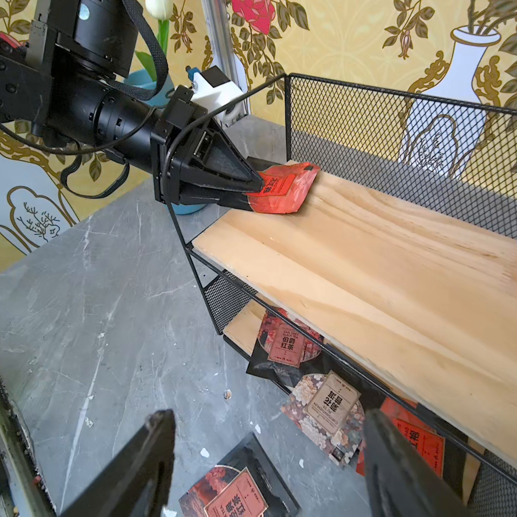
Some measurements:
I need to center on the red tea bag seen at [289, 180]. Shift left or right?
right

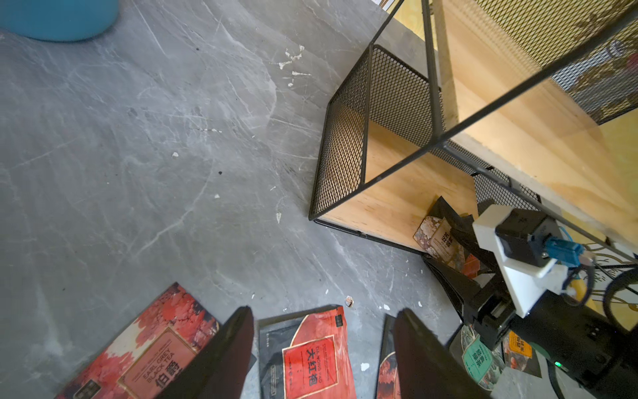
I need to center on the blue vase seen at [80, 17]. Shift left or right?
left

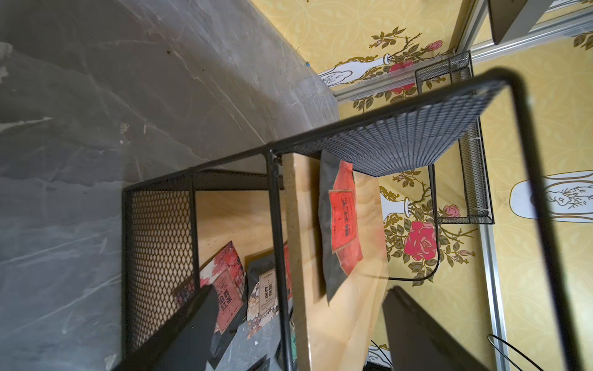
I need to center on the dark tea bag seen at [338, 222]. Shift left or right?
right

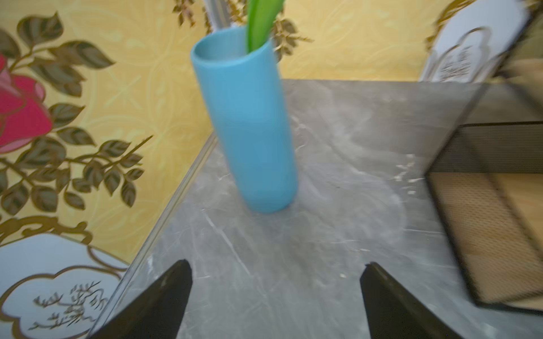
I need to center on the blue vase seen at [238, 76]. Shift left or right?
left

